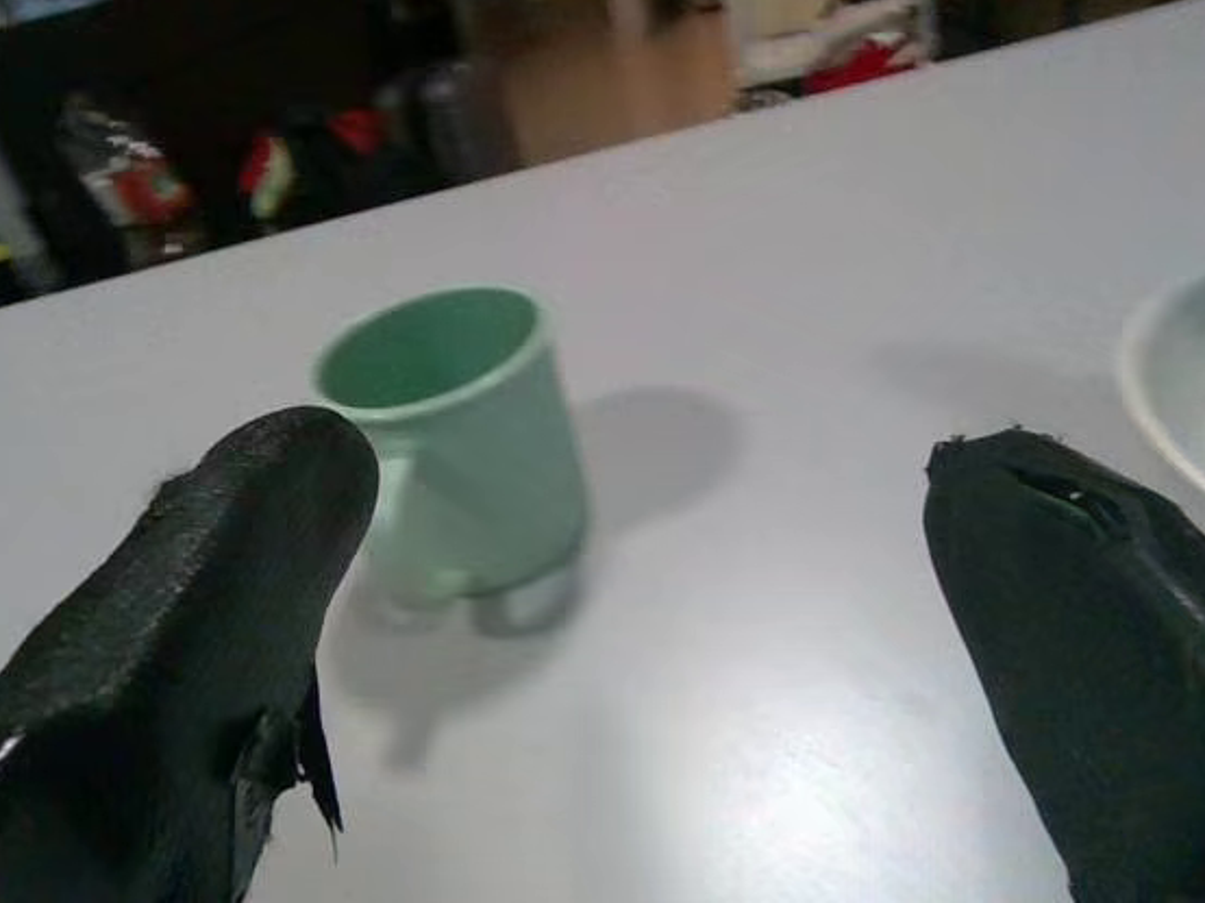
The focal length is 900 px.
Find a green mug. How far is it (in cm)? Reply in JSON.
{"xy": [460, 436], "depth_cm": 26.6}
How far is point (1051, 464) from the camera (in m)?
0.082
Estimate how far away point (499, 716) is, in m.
0.260
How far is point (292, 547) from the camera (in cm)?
7.9
